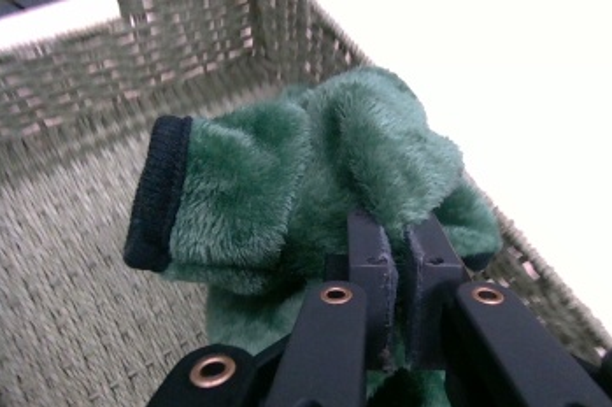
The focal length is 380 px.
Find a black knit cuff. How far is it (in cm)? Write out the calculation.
Pixel: (163, 171)
Opposite edges: (137, 188), (180, 196)
Span in the image = sqrt((180 - 137)^2 + (196 - 188)^2) = 44 px
Physical span ≈ 1.2 cm
Depth = focal length * physical span / span in the image = 380 * 1.2 / 44 = 10.4 cm
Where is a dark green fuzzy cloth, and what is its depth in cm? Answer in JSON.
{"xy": [260, 172], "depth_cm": 11.0}
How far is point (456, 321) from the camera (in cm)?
7.1
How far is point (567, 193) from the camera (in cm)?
33.5
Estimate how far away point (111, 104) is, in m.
0.294
